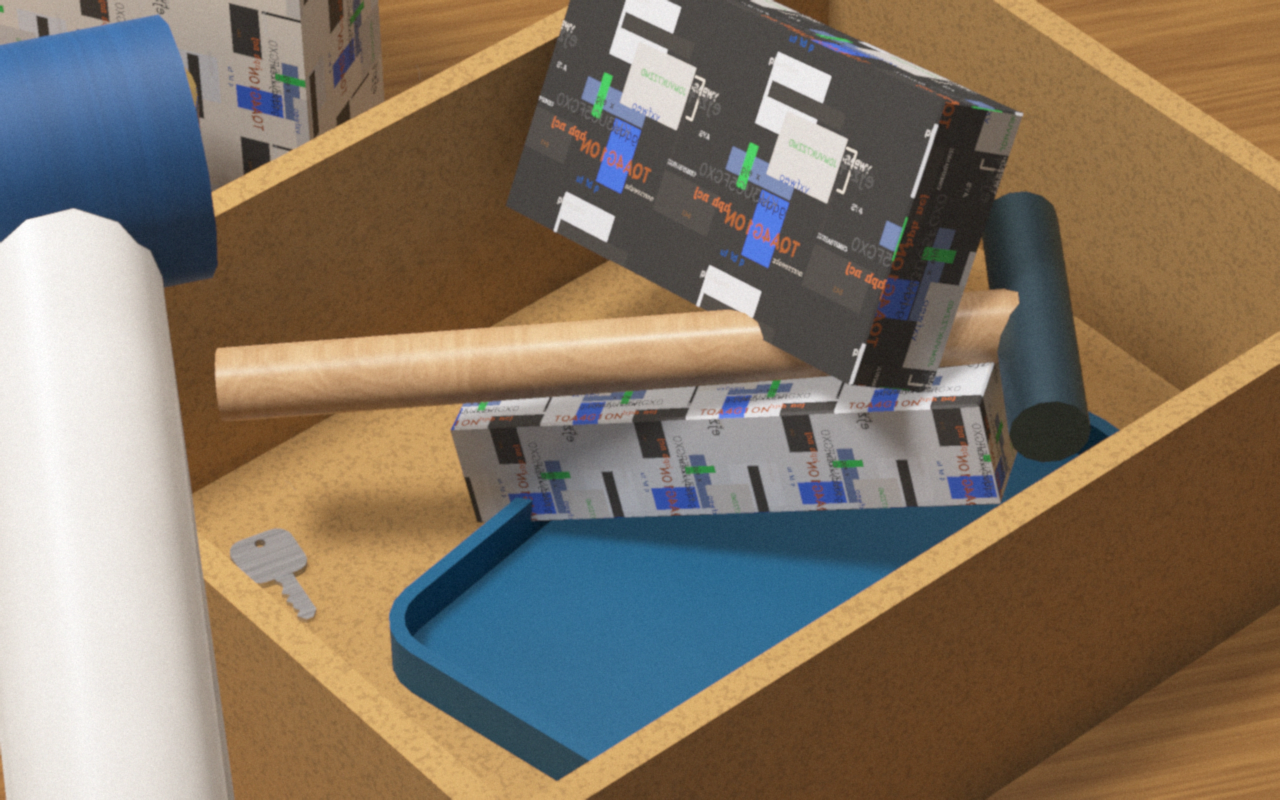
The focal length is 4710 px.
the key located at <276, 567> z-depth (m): 1.6
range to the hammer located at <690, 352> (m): 1.6
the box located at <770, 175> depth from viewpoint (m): 1.6
